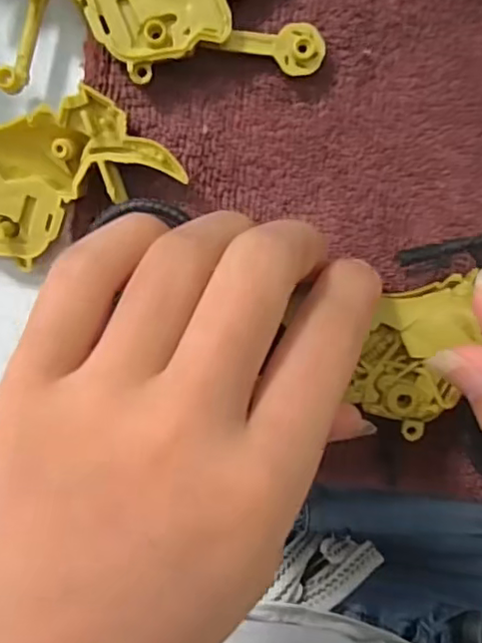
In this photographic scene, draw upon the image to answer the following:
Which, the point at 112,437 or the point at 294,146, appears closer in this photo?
the point at 112,437

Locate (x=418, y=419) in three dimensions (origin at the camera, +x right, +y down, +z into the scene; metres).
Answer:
(0.052, 0.029, 0.172)

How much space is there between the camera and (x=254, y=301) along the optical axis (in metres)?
0.12

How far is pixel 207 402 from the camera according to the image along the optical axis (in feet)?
0.38

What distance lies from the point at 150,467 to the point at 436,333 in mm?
92

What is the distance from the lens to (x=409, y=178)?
0.589 ft

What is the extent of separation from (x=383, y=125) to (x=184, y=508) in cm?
12.7

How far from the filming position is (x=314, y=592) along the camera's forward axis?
32.3 cm

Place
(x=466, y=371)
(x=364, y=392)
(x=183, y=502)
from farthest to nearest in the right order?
(x=364, y=392)
(x=466, y=371)
(x=183, y=502)

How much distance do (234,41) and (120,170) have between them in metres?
0.05

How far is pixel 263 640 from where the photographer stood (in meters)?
0.29

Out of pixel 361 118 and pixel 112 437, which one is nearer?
pixel 112 437

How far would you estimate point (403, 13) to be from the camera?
0.556ft

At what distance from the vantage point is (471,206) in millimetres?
181

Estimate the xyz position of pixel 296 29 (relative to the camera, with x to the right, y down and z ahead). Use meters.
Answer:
(0.016, -0.083, 0.167)

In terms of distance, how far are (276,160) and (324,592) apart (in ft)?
0.81

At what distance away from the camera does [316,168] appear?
17.9cm

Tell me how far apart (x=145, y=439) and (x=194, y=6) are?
0.395 ft

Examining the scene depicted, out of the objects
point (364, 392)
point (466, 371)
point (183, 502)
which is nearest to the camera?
point (183, 502)

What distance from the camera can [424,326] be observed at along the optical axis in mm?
166

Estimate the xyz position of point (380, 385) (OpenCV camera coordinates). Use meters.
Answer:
(0.040, 0.019, 0.171)

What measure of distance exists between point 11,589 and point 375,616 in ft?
0.92

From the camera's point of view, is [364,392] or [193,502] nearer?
[193,502]
